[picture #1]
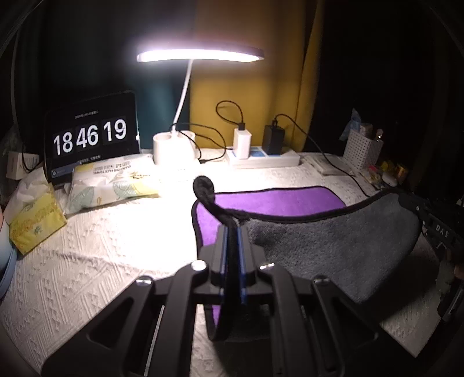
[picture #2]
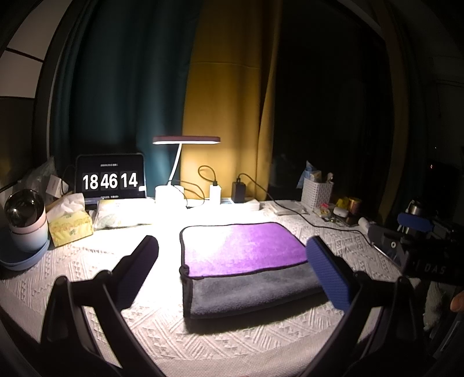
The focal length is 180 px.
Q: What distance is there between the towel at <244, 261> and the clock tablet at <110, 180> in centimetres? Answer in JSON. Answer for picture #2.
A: {"answer_cm": 46.1}
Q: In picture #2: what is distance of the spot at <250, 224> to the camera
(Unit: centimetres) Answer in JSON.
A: {"answer_cm": 51.0}
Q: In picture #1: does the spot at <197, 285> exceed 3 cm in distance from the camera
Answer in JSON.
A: {"answer": true}
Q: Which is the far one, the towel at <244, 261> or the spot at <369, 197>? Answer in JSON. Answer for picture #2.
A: {"answer": "spot at <369, 197>"}
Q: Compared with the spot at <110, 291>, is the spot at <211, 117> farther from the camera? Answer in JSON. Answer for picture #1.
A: {"answer": true}
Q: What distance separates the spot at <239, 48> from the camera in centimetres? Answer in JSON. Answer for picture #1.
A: {"answer_cm": 16.3}
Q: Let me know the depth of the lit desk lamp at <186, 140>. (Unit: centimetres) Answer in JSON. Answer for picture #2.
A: {"answer_cm": 36.6}
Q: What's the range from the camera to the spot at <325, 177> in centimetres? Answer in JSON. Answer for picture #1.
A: {"answer_cm": 41.2}
